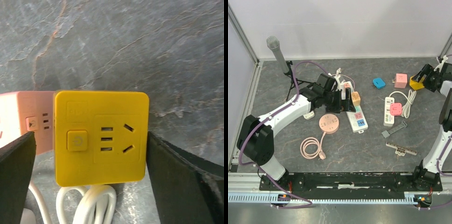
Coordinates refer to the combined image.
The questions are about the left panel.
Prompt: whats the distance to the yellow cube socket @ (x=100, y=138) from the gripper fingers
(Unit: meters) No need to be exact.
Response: The fingertips are 0.03 meters from the yellow cube socket @ (x=100, y=138).

